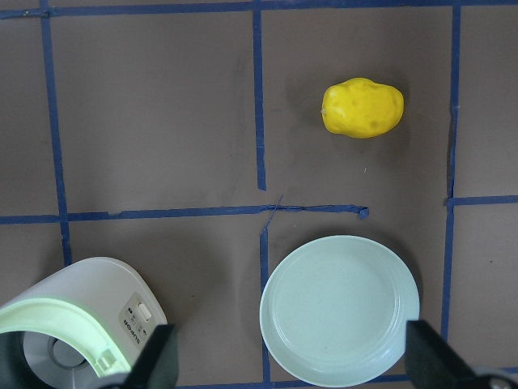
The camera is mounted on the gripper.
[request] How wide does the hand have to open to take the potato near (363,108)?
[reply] 6.4 centimeters
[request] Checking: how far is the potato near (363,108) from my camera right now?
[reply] 39.7 centimeters
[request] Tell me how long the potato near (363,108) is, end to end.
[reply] 9.0 centimeters
